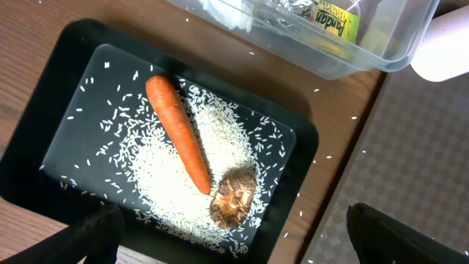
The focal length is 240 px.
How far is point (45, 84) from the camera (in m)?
0.226
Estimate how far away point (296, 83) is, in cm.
28.2
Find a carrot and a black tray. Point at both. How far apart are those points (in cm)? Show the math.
Carrot: pixel (162, 94), depth ≈ 23.8 cm
Black tray: pixel (62, 139), depth ≈ 25.5 cm
Difference across the image ≈ 12.3 cm
Depth difference = 25.5 - 23.8 = 1.7 cm
Distance = sqrt(difference across the image^2 + depth difference^2) = sqrt(12.3^2 + 1.7^2) = 12.4 cm
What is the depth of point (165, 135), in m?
0.265
